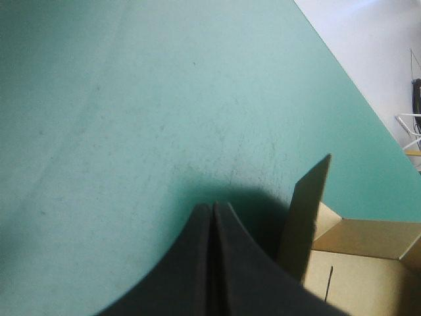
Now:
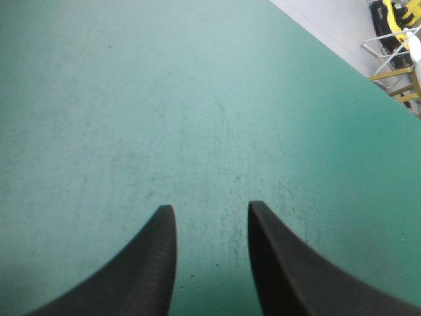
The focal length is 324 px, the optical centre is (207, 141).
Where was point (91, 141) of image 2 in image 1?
[160, 145]
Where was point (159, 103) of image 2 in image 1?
[222, 126]
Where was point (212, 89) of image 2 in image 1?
[268, 126]
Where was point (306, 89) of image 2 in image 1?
[349, 149]
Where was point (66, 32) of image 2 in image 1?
[164, 42]
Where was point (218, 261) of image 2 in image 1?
hidden
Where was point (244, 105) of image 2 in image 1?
[292, 148]
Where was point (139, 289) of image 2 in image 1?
on the gripper
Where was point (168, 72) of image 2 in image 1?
[235, 99]
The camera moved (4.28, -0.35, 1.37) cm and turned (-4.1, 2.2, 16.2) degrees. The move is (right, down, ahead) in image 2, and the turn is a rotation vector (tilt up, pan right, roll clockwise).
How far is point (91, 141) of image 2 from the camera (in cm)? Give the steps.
Same point in image 1: (160, 145)
Lens distortion: small
With the camera's turn undone = (160, 145) rotated by (4.1, -2.2, -16.2) degrees = (147, 137)
Shift in x = 147 - 91 = 56 px
Pixels from centre = 147 - 207 = -60 px
Depth = (focal length × move right - pixels from centre × move ahead) / shift = (324 × 4.28 - (-60) × 1.37) / 56 = (1386.72 - (-82.2)) / 56 = 1468.92 / 56 = 26.2 cm
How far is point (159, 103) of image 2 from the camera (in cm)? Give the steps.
Same point in image 1: (222, 126)
Lens distortion: small
With the camera's turn undone = (222, 126) rotated by (4.1, -2.2, -16.2) degrees = (202, 101)
Shift in x = 202 - 159 = 43 px
Pixels from centre = 202 - 207 = -5 px
Depth = (focal length × move right - pixels from centre × move ahead) / shift = (324 × 4.28 - (-5) × 1.37) / 43 = (1386.72 - (-6.85)) / 43 = 1393.57 / 43 = 32.4 cm
